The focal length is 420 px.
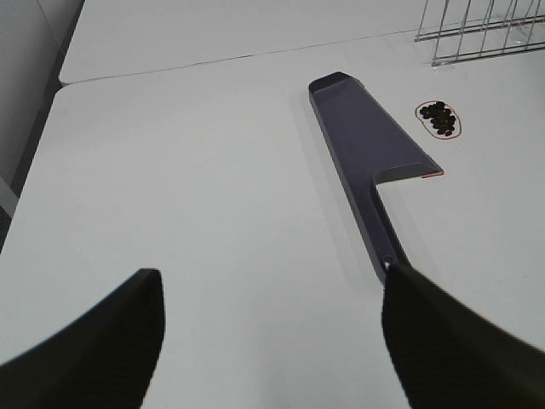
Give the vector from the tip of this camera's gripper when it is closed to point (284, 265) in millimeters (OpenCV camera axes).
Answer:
(13, 45, 286)

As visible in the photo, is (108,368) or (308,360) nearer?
(108,368)

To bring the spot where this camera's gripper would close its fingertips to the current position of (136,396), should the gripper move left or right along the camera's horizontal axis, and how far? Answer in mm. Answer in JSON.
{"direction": "left", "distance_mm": 32}

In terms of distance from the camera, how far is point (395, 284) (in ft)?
0.360

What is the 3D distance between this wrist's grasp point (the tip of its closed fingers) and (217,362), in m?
0.259

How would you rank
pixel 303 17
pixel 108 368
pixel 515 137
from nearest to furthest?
pixel 108 368, pixel 515 137, pixel 303 17

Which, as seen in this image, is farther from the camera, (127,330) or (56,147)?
(56,147)

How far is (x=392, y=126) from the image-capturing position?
527 millimetres

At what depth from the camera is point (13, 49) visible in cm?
70.2

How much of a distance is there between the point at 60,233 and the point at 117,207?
0.207 feet

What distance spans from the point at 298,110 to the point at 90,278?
321 mm

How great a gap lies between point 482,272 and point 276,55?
424mm

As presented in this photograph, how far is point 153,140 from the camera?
1.784 ft

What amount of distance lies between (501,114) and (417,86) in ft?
0.359

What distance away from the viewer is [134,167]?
51.4cm

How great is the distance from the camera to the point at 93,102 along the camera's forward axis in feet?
1.987

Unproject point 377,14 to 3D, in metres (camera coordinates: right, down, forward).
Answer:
(0.177, -0.285, 0.703)

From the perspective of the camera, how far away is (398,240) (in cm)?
41.3

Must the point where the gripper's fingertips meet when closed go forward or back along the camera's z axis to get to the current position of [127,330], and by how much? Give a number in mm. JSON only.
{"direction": "back", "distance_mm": 27}

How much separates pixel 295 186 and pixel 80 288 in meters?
0.243

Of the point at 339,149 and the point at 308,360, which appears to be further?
the point at 339,149

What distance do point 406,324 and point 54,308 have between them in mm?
386

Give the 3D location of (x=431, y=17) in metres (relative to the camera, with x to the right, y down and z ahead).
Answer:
(0.258, -0.271, 0.682)

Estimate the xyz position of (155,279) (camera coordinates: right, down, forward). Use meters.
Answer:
(-0.031, 0.025, 0.112)

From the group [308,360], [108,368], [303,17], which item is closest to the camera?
[108,368]

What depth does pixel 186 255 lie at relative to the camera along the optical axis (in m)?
0.423

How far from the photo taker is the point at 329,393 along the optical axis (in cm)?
32.5
